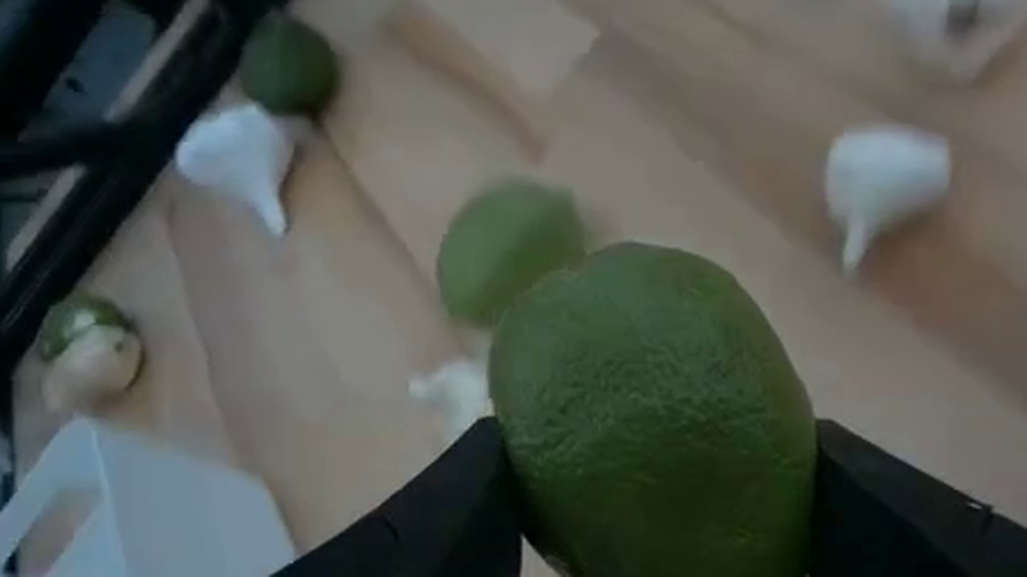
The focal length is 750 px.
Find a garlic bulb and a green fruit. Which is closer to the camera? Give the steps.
Garlic bulb: pixel (890, 156), depth: about 20.1 cm
Green fruit: pixel (645, 385), depth: about 8.8 cm
Compare the depths: 8.8 < 20.1
Closer to the camera: green fruit
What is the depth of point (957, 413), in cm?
19.4
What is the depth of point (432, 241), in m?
0.344
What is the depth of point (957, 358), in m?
0.199
